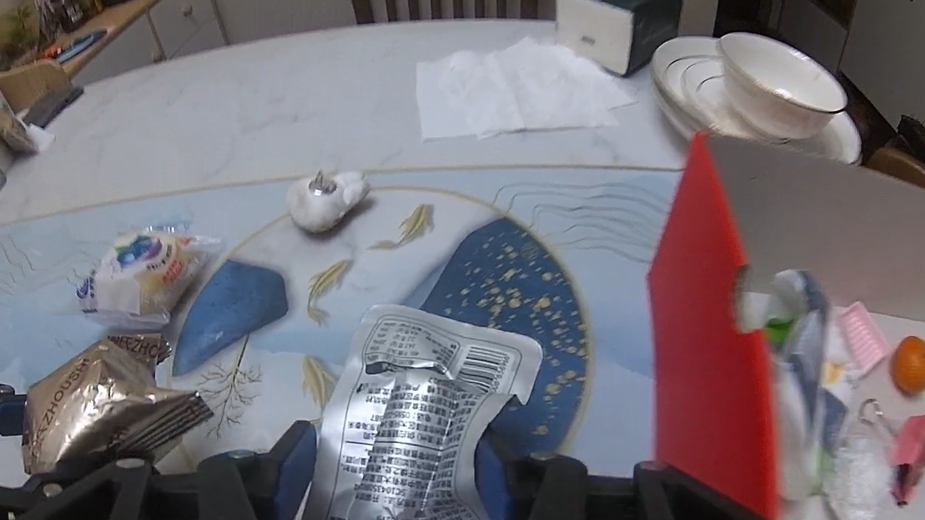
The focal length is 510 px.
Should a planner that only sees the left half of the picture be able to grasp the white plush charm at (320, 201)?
yes

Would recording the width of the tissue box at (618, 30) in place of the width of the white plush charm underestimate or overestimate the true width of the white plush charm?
overestimate

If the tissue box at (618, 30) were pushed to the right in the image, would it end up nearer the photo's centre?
no

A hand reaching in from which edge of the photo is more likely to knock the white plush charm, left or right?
left

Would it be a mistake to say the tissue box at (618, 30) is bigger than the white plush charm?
no

